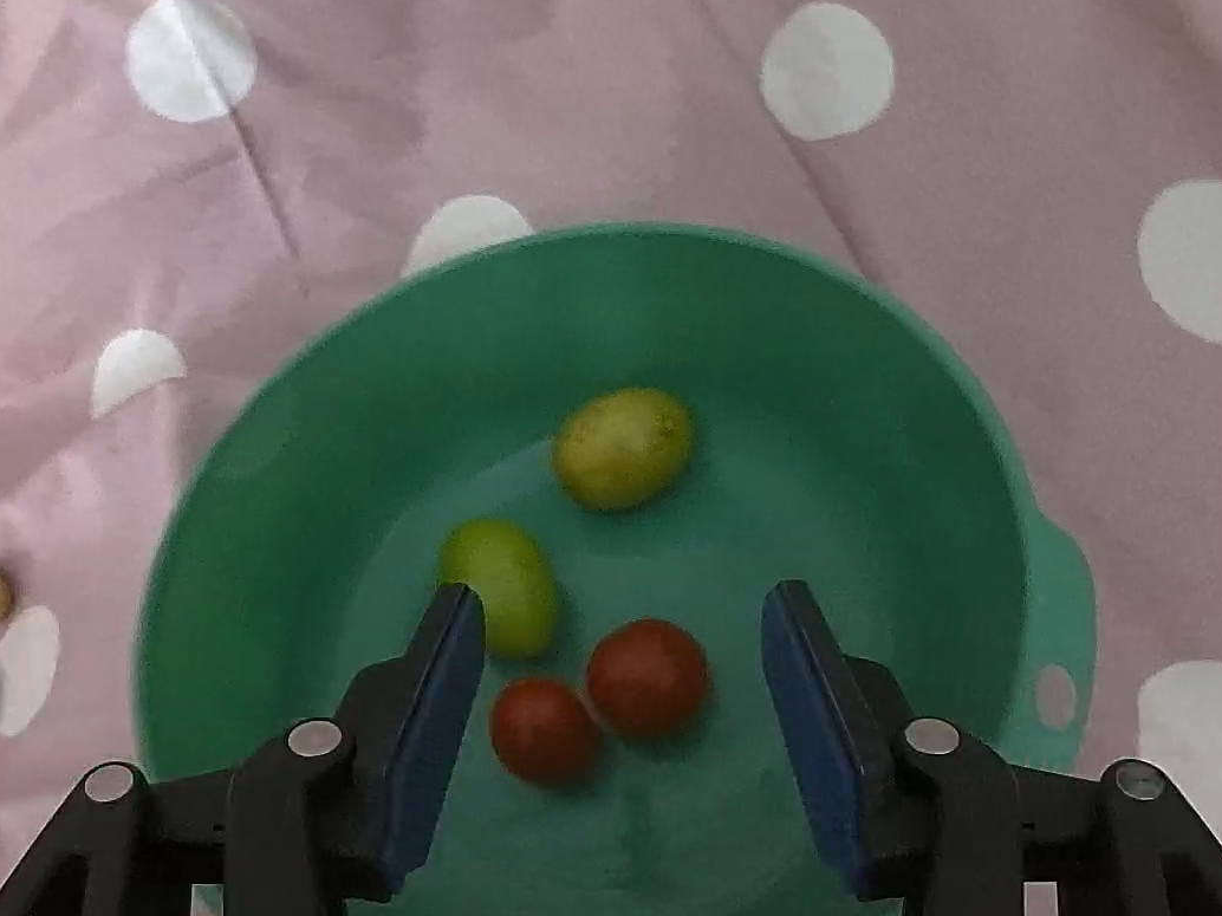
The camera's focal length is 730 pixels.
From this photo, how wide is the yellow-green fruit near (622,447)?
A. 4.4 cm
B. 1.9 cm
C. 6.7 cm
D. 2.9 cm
A.
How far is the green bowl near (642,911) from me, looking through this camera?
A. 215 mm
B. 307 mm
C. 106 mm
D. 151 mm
D.
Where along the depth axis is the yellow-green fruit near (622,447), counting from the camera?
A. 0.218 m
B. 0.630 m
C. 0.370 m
A.
